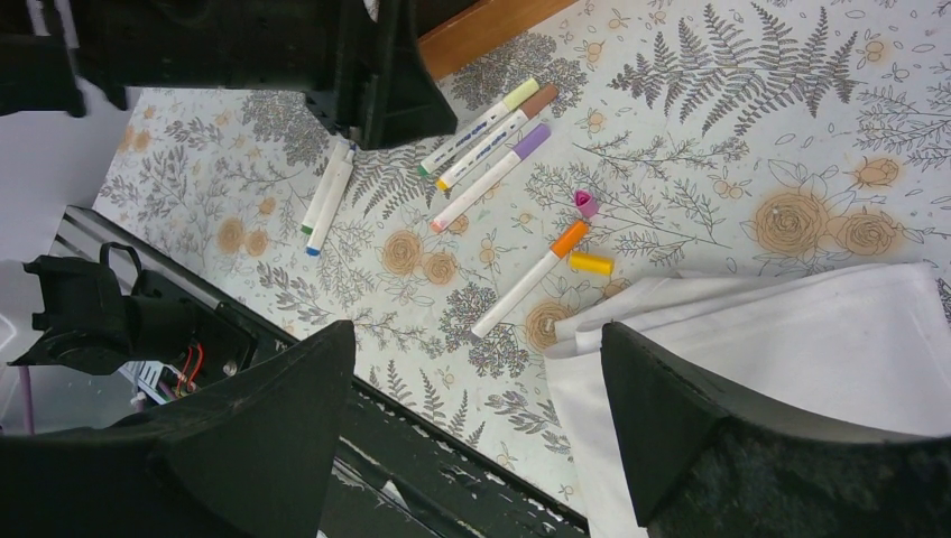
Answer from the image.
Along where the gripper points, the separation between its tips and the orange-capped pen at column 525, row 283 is 14.6 cm.
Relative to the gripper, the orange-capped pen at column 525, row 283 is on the right.
